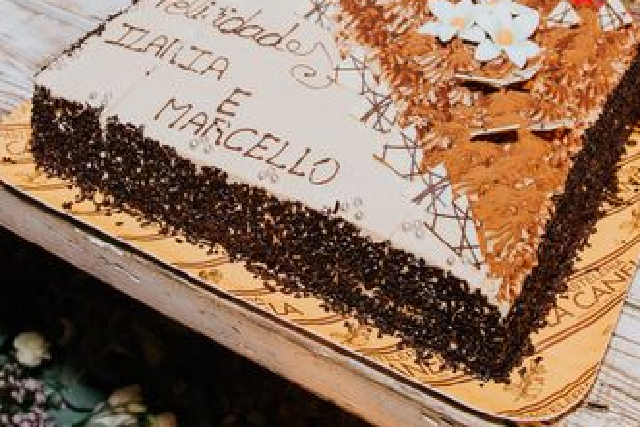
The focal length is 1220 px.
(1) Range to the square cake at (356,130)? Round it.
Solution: 86 centimeters.
